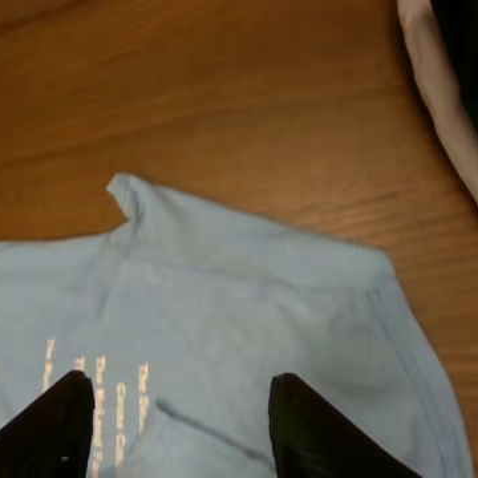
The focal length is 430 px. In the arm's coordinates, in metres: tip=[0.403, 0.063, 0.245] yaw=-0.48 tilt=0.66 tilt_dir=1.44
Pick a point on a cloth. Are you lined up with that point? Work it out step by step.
Cloth: pixel (207, 299)
Going straight down, the gripper lands at: (264, 341)
Gap right in the image ~ -0.045 m
Gap up in the image ~ 0.033 m
Image right, in the arm's axes = (cos(yaw), sin(yaw)) = (cos(-0.48), sin(-0.48)) = (0.887, -0.462)
Image up, in the arm's axes = (-sin(yaw), cos(yaw)) = (0.462, 0.887)
Move = gap right * image right + gap up * image up = -0.045 * (0.887, -0.462) + 0.033 * (0.462, 0.887) = (-0.025, 0.050) m
New position = tip + move = (0.403, 0.063) + (-0.025, 0.050) = (0.378, 0.113) m
Length of the move = sqrt((-0.025)**2 + 0.050**2) = 0.056 m
Lined up (within 0.02 m)? 0.056 >= 0.02, so no
